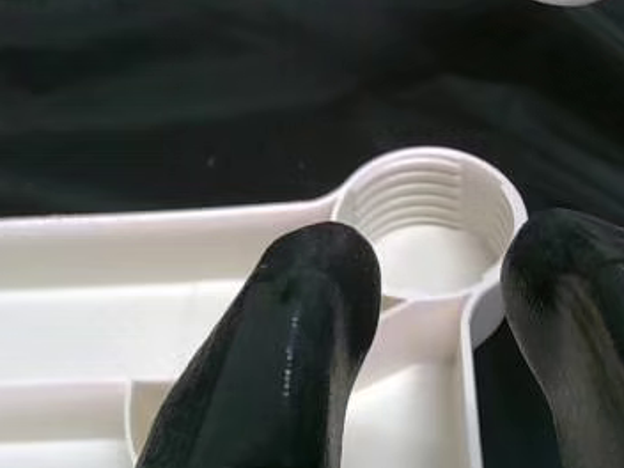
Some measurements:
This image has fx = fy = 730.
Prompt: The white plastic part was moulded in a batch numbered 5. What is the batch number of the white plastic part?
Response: The batch number of the white plastic part is 5.

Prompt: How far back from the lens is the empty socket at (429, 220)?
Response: about 23.3 cm

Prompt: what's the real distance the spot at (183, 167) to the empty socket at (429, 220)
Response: about 9.9 cm

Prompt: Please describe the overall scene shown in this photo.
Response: Two dark gripper fingers are positioned near a round, threaded socket at the corner of a white plastic part. The part has raised walls that form shallow compartments. It rests against a dark background that resembles fabric.

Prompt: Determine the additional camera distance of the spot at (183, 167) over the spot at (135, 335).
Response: about 5.3 cm

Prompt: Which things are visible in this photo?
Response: White plastic part, two dark gripper fingers, dark background surface

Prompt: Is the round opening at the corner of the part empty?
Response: Yes, the round opening is empty.

